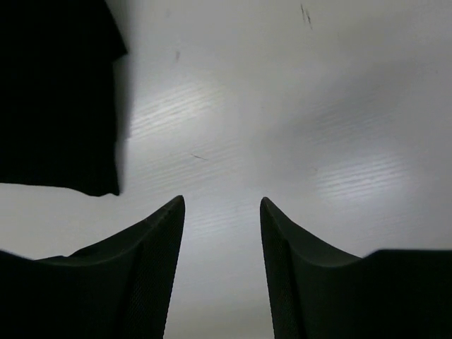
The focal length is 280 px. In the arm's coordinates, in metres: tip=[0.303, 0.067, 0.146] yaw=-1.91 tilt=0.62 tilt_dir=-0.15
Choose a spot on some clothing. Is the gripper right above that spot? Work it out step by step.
Clothing: at (61, 44)
Spot straight below the gripper: (245, 151)
Gap right in the image ≈ -0.171 m
Gap up in the image ≈ 0.102 m
Image right, in the arm's axes = (cos(yaw), sin(yaw)) = (cos(-1.91), sin(-1.91)) = (-0.333, -0.943)
Image up, in the arm's axes = (-sin(yaw), cos(yaw)) = (0.943, -0.333)
Move = gap right × image right + gap up × image up = -0.171 × (-0.333, -0.943) + 0.102 × (0.943, -0.333) = (0.153, 0.127) m
New position = tip + move = (0.303, 0.067) + (0.153, 0.127) = (0.456, 0.194) m
Length of the move = √(0.153² + 0.127²) = 0.199 m
Lined up (within 0.02 m)? 0.199 ≥ 0.02, so no
